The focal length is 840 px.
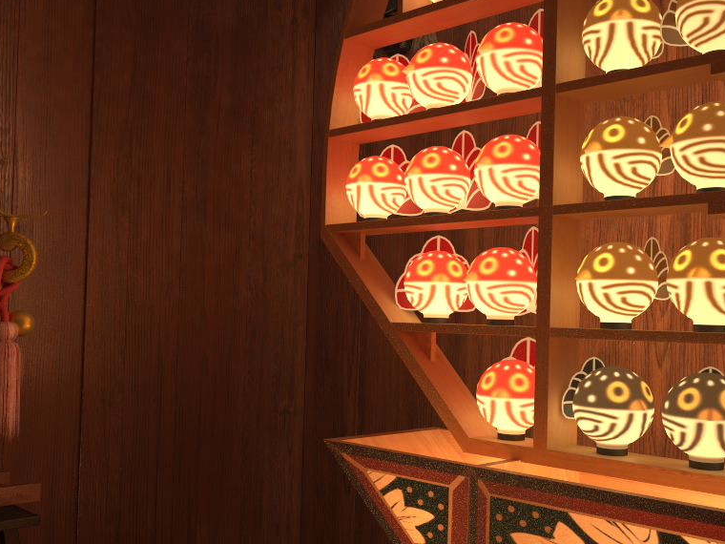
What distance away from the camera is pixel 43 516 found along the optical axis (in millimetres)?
2281

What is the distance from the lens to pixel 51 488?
2.30 m

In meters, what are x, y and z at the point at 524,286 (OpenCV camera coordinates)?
(0.31, 0.03, 1.59)

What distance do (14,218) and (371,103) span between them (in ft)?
2.55

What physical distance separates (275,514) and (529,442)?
148cm

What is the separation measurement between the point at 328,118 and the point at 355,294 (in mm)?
917

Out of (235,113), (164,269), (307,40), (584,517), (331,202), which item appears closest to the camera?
(584,517)

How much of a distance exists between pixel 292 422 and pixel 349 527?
0.41m

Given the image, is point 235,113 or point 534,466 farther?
point 235,113

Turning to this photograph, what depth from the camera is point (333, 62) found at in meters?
2.92

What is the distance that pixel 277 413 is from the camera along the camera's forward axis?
112 inches

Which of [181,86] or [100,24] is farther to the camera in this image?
[181,86]

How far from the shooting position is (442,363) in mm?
1777

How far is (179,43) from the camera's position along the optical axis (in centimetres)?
261

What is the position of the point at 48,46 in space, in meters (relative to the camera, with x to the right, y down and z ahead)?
(-0.85, -0.61, 2.33)

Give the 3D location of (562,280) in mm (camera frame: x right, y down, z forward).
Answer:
(366, 15, 1536)

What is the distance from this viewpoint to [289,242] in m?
2.90

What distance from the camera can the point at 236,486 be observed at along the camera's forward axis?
2723 millimetres

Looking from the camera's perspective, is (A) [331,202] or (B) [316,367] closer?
(A) [331,202]

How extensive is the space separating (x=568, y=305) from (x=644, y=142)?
32 centimetres

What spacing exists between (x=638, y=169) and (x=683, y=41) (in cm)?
23

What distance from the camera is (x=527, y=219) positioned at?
1.60 metres

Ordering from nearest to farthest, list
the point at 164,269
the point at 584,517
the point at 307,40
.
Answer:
1. the point at 584,517
2. the point at 164,269
3. the point at 307,40
